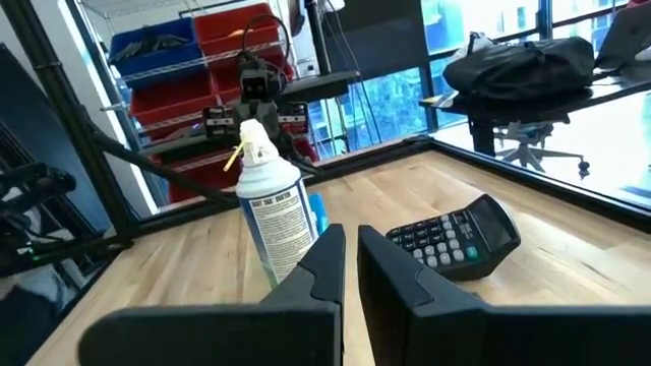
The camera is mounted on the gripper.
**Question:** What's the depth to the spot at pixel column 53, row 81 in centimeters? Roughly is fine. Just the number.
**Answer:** 62

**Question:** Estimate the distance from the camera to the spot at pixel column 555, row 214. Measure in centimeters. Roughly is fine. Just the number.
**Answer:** 43

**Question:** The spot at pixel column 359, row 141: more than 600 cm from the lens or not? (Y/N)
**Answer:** N

